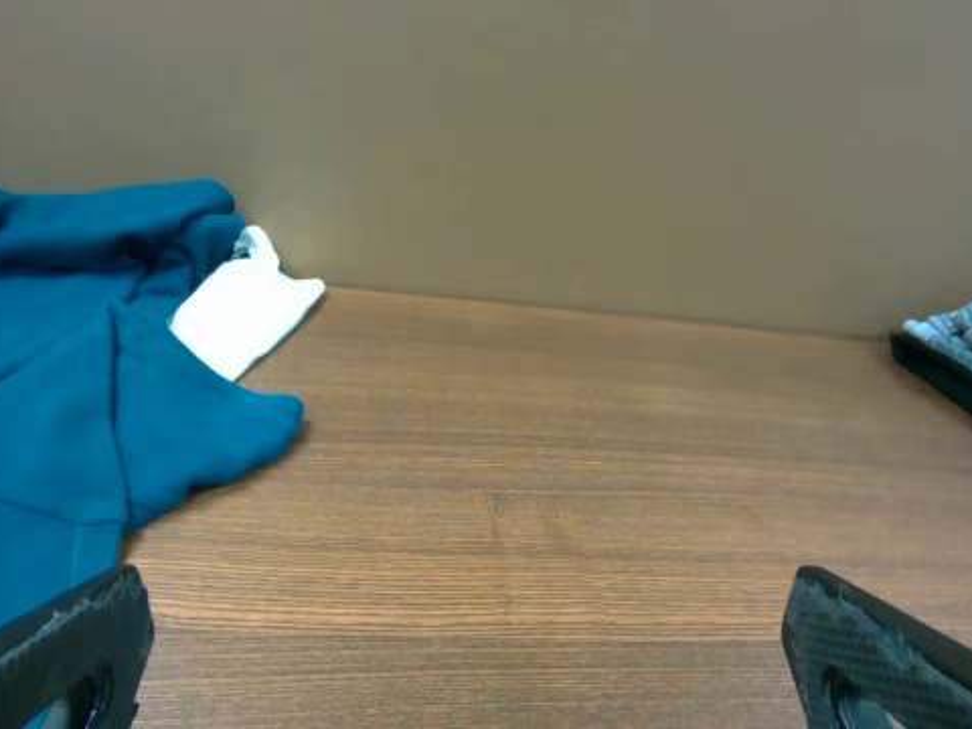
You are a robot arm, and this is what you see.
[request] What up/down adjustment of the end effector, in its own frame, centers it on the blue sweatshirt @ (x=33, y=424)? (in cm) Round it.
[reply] 10 down
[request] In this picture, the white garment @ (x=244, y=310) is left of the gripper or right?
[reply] left
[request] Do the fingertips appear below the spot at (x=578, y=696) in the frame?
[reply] Nope
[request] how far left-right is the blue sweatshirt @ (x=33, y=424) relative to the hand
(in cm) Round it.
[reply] 22 left
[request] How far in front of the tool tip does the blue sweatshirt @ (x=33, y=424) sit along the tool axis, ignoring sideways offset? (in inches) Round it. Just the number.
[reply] 8
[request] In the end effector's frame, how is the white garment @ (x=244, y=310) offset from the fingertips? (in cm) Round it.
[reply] 17 left, 11 down, 38 forward
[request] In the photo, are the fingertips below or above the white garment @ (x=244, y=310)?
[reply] Below
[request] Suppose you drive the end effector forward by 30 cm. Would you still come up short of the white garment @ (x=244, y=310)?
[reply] Yep
